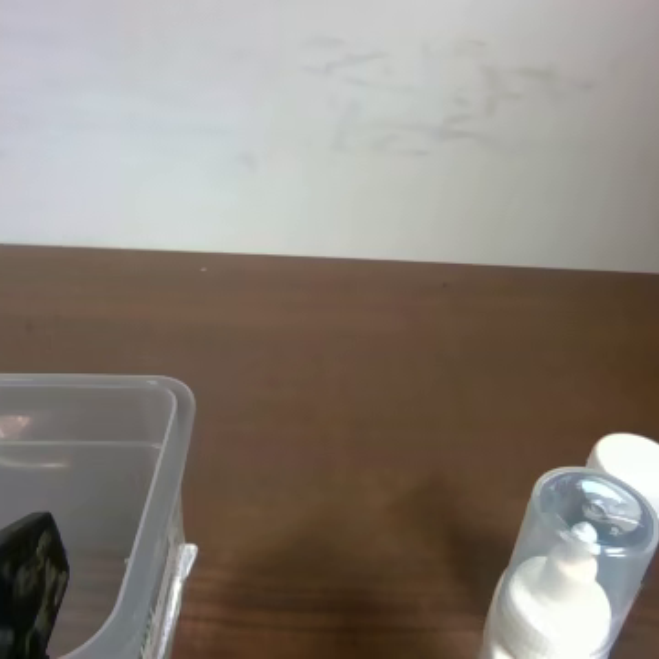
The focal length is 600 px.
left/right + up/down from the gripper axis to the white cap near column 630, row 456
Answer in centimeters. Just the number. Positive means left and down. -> [-9.8, 5.6]
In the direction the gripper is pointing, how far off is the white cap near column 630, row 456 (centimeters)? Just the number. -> 9.9
